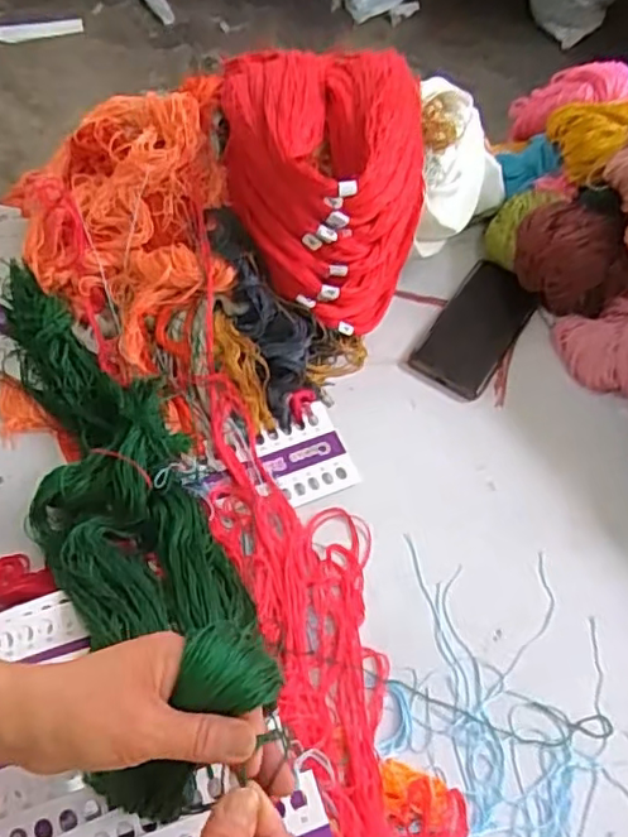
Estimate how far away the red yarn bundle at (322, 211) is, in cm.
65.7
